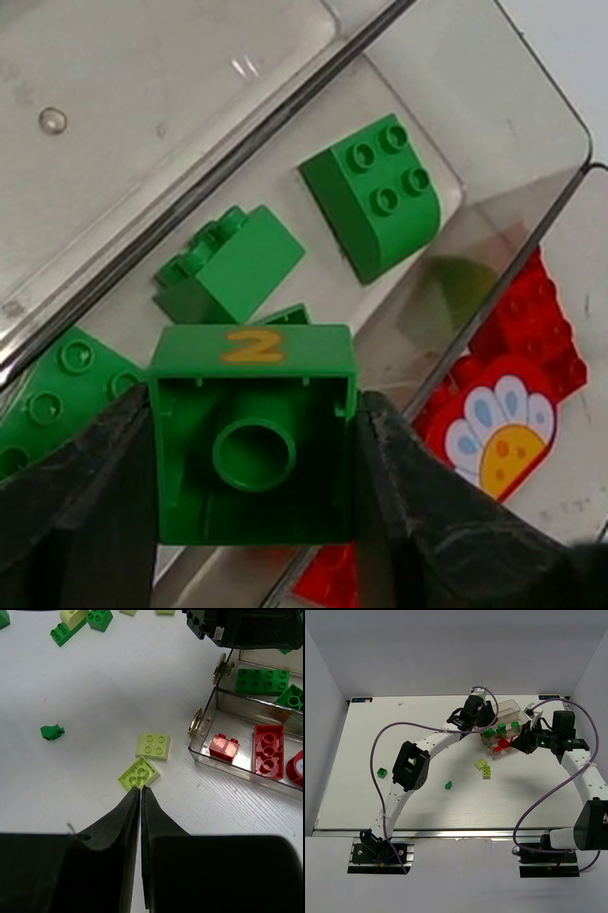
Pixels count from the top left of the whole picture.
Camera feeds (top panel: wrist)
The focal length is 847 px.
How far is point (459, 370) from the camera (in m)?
0.274
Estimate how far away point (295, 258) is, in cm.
24.2
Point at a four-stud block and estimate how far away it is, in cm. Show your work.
Location: (370, 194)
Opposite edges: (345, 137), (408, 257)
Size in pixels = sqrt((408 - 345)**2 + (257 - 137)**2) = 136 px
Real size ~ 4.6 cm
Depth = focal length * real size / size in pixels = 847 * 4.6 / 136 = 28.6 cm
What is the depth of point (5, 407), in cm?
22.0
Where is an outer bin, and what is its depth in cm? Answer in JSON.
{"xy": [48, 70], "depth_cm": 24.8}
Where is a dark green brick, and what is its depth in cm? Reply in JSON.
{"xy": [256, 402], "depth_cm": 13.3}
